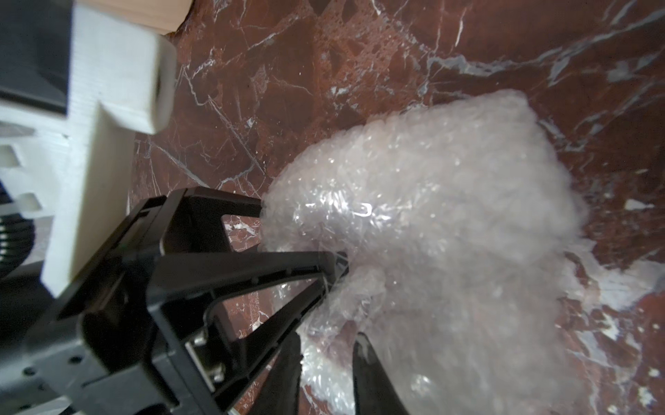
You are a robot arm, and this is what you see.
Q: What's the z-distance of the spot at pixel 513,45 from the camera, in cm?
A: Looks like 13.3 centimeters.
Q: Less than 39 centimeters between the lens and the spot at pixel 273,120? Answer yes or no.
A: yes
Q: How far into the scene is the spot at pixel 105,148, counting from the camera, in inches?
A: Estimated at 3.1 inches.
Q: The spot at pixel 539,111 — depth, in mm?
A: 129 millimeters or so.
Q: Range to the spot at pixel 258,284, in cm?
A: Maybe 9.0 centimeters.
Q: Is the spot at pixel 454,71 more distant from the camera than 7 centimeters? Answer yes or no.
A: yes
